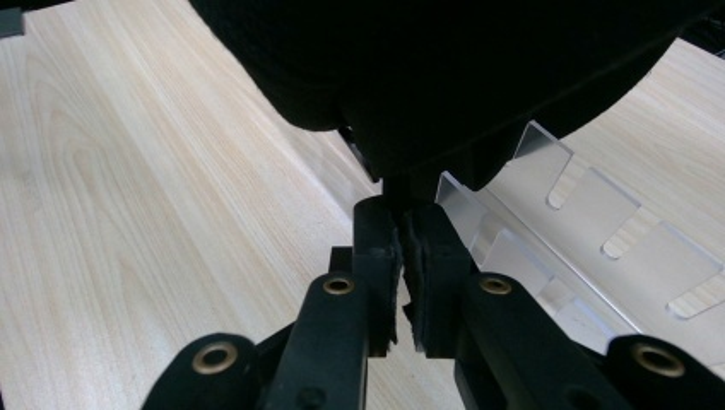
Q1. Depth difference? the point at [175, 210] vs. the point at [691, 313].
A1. 5 centimetres.

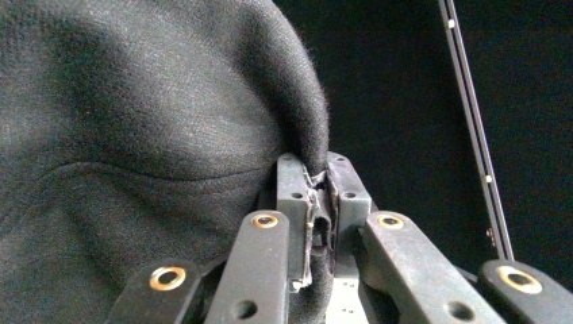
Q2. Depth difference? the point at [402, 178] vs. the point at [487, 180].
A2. 14 centimetres.

